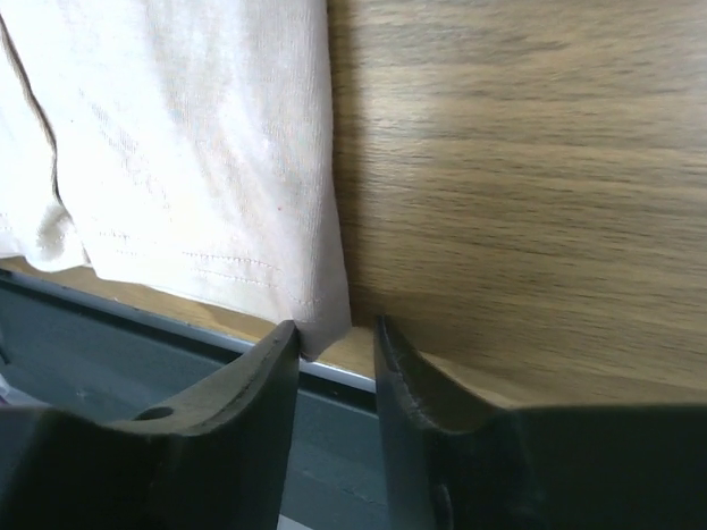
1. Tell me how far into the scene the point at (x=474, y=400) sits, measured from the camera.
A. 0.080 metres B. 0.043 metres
A.
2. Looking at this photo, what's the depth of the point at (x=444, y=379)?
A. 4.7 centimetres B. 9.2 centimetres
B.
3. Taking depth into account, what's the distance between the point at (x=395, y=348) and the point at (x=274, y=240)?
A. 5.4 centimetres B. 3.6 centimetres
A.
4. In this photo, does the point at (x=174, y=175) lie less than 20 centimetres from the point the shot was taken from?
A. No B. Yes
B.
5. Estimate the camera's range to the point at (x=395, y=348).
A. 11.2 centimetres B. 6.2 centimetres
A.
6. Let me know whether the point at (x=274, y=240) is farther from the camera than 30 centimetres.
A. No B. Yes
A.
